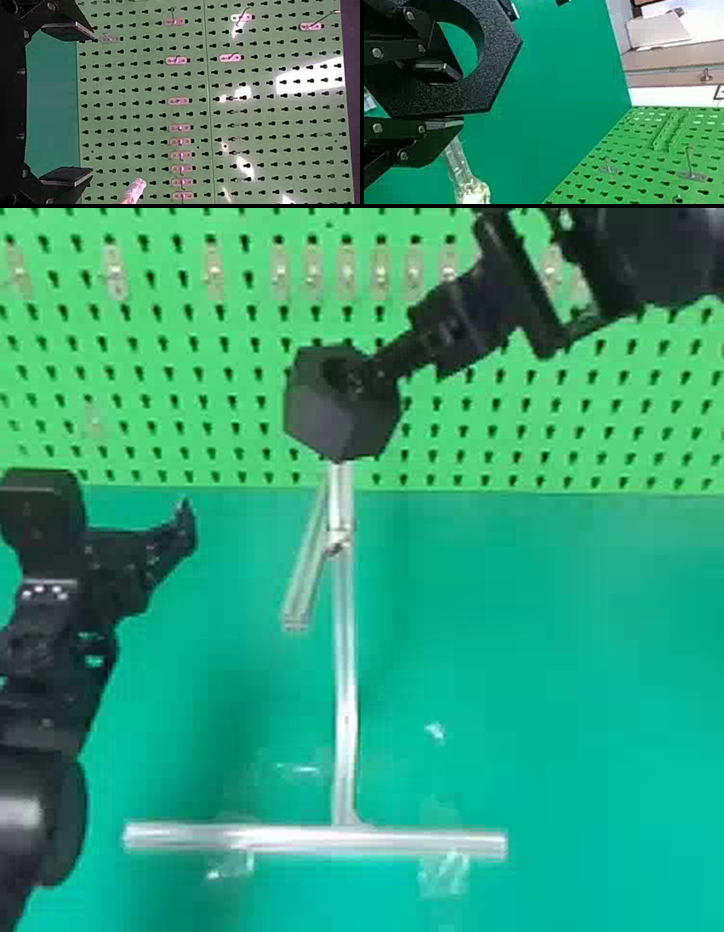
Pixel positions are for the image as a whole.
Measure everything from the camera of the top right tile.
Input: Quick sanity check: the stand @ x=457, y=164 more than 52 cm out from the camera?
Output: No.
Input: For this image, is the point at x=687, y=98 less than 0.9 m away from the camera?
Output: No.
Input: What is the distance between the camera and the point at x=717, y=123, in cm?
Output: 84
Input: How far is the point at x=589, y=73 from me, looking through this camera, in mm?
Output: 988
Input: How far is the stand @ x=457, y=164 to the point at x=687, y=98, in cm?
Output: 135
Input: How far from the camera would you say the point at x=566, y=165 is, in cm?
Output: 88
